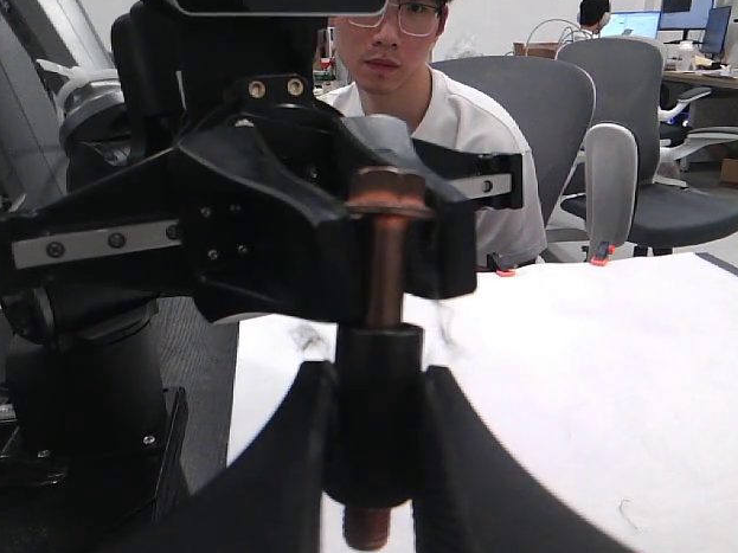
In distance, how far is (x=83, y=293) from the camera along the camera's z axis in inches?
14.42

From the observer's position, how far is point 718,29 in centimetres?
359.1

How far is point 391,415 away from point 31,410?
378 millimetres

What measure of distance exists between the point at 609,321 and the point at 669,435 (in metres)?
0.186

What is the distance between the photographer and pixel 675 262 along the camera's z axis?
2.458 feet

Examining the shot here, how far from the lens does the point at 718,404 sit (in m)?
0.469

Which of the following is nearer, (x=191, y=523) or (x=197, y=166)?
(x=191, y=523)

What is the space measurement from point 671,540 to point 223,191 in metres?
0.348

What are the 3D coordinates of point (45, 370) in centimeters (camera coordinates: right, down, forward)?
(-21.3, 6.1, 39.0)

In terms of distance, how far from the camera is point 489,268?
75.2 cm

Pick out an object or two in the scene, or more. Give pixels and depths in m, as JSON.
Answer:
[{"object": "black cylindrical sleeve", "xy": [379, 351], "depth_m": 0.113}, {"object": "copper-coloured metal bolt", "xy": [386, 274], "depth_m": 0.112}]

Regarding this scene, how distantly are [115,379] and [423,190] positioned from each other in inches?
14.01

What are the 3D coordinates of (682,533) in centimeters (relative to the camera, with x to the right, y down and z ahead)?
(19.0, 15.5, 35.4)

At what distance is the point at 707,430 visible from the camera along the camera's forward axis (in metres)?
0.441

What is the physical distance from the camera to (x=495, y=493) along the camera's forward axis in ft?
0.247

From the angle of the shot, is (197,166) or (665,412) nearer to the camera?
(197,166)

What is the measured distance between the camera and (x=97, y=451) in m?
0.416

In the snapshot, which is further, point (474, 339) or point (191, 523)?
point (474, 339)
